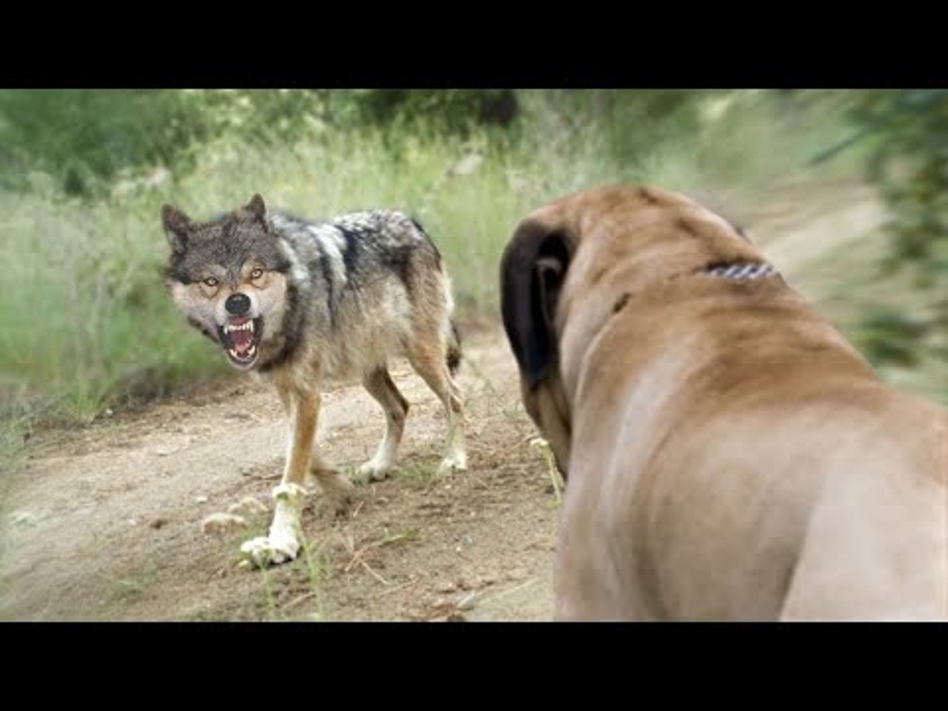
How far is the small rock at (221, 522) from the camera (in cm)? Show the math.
Opposite edges: (200, 524), (247, 522)
True span ≈ 16.8 cm
Apparent span = sqrt((247 - 200)^2 + (524 - 522)^2) = 47 px
Focal length ≈ 1500 px
Distance from the camera = focal length * true span / apparent span = 1500 * 16.8 / 47 = 536.2 cm
